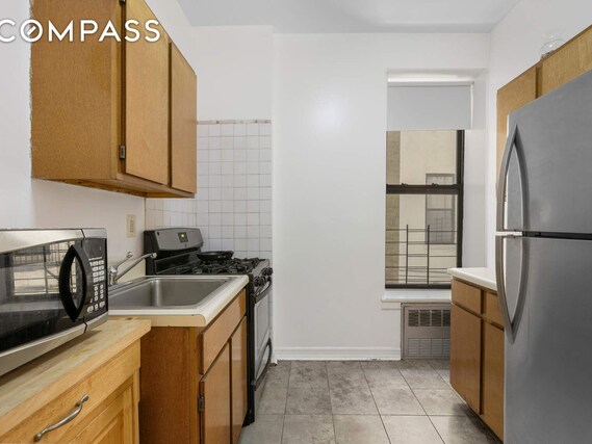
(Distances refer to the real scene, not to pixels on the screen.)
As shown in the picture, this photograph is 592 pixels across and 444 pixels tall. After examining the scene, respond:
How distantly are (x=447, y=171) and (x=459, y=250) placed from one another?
79cm

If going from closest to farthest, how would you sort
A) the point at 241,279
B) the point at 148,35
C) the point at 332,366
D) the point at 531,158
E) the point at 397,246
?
the point at 531,158, the point at 148,35, the point at 241,279, the point at 332,366, the point at 397,246

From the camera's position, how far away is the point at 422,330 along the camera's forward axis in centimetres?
290

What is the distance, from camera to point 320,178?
2.92 metres

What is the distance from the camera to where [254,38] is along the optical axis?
2842 millimetres

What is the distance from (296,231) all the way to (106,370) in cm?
215

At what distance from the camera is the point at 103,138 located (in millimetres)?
1199

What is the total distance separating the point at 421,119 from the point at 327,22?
3.96 feet

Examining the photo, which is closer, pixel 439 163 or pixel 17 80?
pixel 17 80

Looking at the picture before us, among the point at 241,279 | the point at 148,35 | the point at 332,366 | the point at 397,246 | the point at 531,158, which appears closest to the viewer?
the point at 531,158

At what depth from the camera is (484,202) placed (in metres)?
2.91

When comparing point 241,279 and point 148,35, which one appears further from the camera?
point 241,279

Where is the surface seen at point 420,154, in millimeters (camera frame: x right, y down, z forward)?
(1243, -670, 3268)

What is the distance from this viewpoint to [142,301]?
1766mm

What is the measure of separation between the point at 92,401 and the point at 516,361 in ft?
4.47

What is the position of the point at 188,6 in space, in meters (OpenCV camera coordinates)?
(-0.82, -1.66, 2.61)

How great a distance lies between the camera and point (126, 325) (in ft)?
3.43

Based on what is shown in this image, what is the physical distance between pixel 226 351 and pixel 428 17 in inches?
113

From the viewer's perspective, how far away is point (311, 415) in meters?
2.08

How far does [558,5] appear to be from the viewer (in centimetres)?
205

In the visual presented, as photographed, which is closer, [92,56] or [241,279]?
[92,56]

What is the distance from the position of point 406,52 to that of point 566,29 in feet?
3.87

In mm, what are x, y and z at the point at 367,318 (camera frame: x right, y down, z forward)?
(644, 862, 2950)
